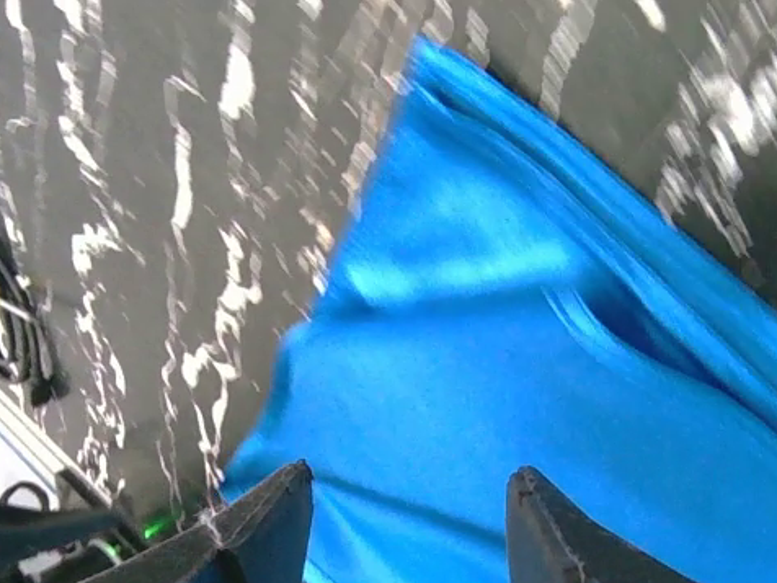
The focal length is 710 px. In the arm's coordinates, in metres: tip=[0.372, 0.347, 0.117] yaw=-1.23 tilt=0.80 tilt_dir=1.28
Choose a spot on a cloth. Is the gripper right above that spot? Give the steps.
Cloth: pixel (532, 335)
Where the gripper would land: (608, 353)
Offset right in the image ≈ -0.028 m
Offset up in the image ≈ -0.001 m
Image right, in the arm's axes = (cos(yaw), sin(yaw)) = (cos(-1.23), sin(-1.23)) = (0.334, -0.942)
Image up, in the arm's axes = (-sin(yaw), cos(yaw)) = (0.942, 0.334)
Move = offset right × image right + offset up × image up = -0.028 × (0.334, -0.942) + (-0.001) × (0.942, 0.334) = (-0.010, 0.026) m
Target = tip + move = (0.372, 0.347) + (-0.010, 0.026) = (0.362, 0.373) m
Length of the move = √((-0.010)² + 0.026²) = 0.028 m
Lined up (within 0.02 m)? 0.028 ≥ 0.02, so no
